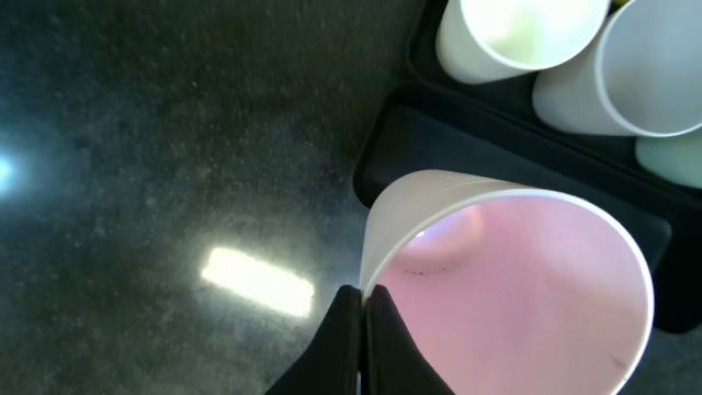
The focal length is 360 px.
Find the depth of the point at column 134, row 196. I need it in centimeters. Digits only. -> 25.7
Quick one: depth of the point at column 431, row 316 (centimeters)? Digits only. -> 14.4
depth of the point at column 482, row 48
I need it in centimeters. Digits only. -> 18.0
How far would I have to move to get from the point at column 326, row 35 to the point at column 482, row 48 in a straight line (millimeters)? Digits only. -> 118
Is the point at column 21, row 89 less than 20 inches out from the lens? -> Yes.
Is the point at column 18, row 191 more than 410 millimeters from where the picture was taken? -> No.
